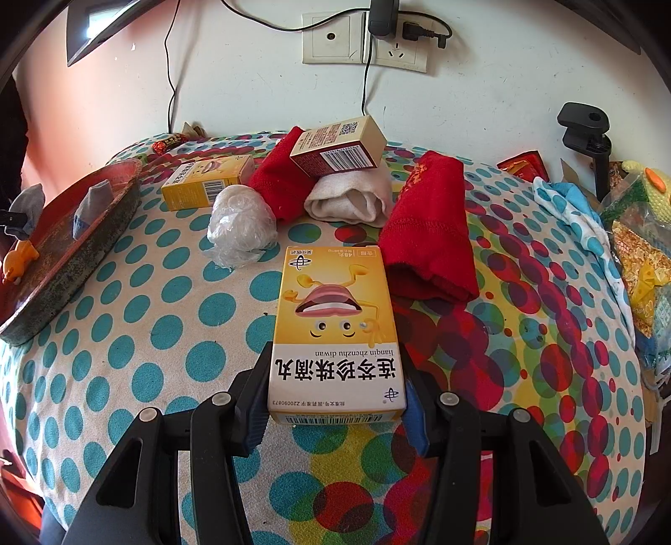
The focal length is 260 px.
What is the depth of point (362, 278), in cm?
12.0
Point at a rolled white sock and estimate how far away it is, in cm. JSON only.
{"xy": [348, 201], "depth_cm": 17.3}
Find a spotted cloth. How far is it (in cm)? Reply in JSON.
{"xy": [147, 336], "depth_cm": 12.9}
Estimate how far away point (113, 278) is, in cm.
15.9
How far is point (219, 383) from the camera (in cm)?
11.5
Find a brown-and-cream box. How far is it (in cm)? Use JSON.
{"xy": [340, 147], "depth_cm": 14.9}
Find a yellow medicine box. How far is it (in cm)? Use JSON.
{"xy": [336, 327], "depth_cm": 10.3}
